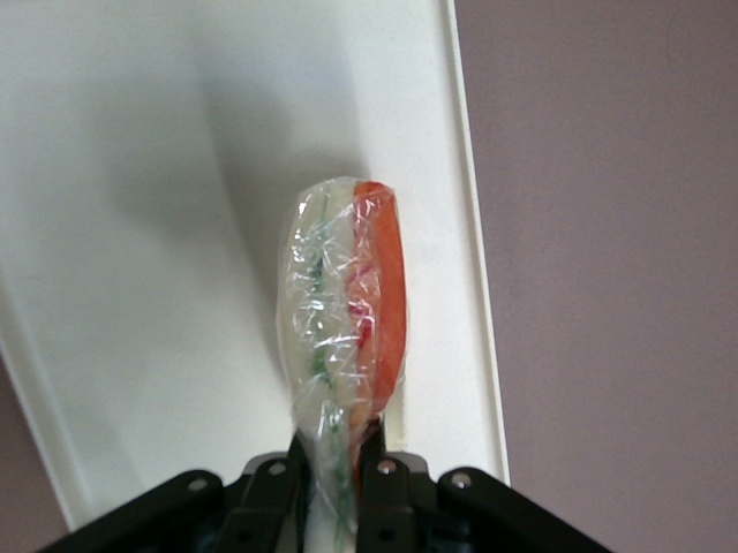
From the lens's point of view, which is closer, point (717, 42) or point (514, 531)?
point (514, 531)

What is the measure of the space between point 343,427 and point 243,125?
166 millimetres

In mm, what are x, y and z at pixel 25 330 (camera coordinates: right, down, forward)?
(-196, 30, 248)

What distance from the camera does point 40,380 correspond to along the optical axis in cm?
25.5

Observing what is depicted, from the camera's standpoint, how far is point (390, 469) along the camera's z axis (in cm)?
10.7

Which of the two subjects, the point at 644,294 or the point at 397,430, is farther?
the point at 644,294

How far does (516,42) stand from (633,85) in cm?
6.5

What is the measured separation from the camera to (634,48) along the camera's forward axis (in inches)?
8.65

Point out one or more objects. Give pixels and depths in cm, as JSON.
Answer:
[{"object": "cream-beige tray", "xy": [140, 229], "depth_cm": 23.5}, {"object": "sandwich", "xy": [341, 310], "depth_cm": 13.2}]

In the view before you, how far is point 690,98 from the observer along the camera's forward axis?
0.225 metres

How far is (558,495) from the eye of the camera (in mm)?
279

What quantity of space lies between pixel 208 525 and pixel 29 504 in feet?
0.934

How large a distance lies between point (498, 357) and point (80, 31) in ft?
0.901

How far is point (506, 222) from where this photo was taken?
239mm

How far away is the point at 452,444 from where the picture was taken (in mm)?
266

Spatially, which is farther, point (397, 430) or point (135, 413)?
point (135, 413)

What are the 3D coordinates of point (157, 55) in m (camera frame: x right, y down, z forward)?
(-0.106, -0.109, 0.216)

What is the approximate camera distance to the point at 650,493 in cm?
27.9
